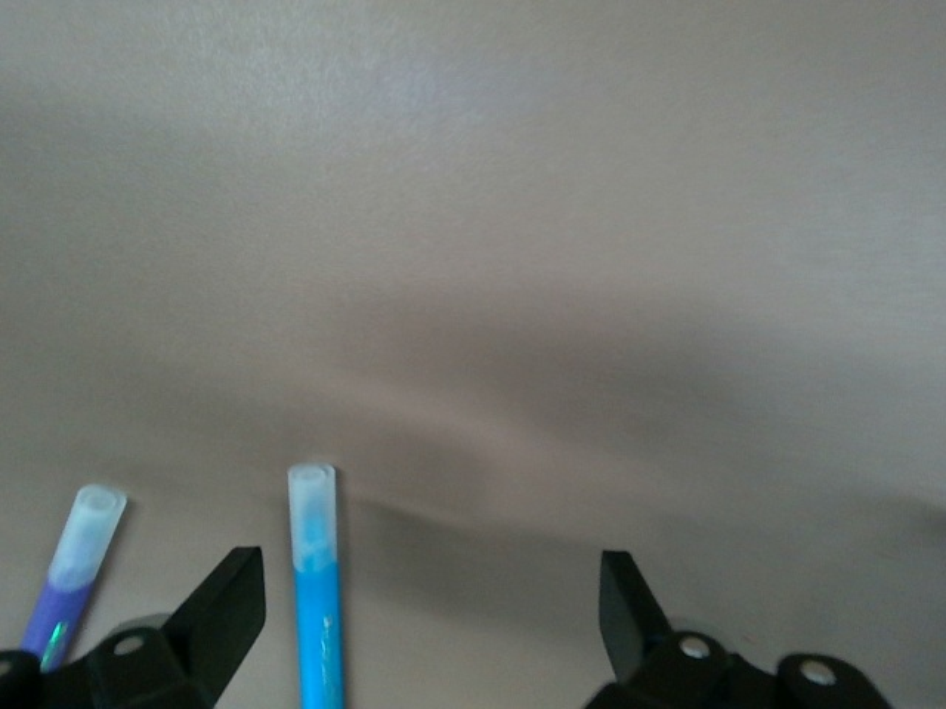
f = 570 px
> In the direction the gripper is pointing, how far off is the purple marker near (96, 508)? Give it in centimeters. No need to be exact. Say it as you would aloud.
four centimetres
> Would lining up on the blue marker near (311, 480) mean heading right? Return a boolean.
false
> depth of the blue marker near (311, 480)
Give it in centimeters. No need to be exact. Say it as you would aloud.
twenty centimetres
